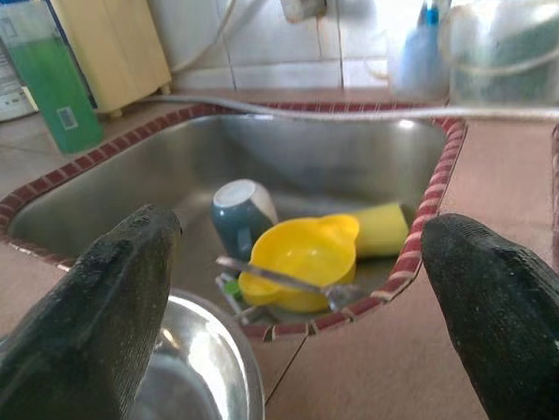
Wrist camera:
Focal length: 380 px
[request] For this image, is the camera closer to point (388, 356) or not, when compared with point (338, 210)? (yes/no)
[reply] yes
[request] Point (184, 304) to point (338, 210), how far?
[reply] about 35.9 cm
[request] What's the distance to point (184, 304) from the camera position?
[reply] about 17.1 cm
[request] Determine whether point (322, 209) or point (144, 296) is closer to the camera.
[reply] point (144, 296)
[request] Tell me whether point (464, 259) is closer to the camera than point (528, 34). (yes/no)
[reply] yes
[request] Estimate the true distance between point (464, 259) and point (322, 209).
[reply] about 43.7 cm
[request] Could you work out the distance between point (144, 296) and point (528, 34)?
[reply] about 35.8 cm
